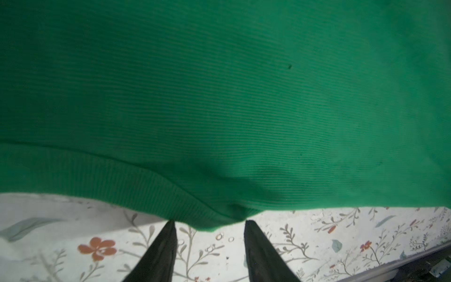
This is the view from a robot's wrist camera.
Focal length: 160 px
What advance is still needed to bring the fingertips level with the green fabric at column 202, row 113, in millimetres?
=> 17 millimetres
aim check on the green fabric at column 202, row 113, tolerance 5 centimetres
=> no
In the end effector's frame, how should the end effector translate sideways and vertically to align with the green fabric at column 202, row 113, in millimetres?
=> left by 4 millimetres / up by 63 millimetres
